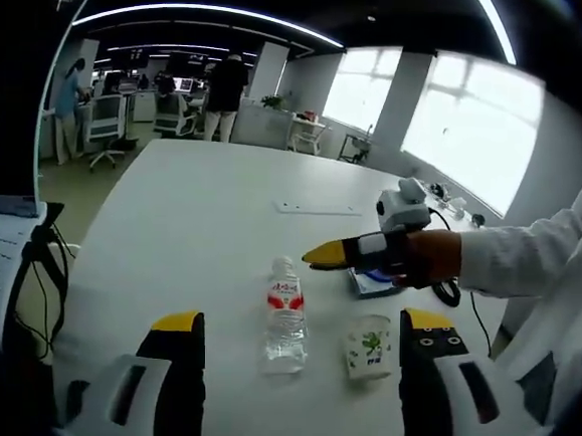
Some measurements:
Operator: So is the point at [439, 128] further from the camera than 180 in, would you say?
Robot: No
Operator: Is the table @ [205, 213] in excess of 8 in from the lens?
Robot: Yes
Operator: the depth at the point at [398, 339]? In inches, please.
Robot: It's 11.0 in away.
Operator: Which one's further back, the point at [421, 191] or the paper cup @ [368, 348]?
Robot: I'd go with the point at [421, 191].
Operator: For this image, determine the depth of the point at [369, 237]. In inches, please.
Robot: Depth: 9.8 in.
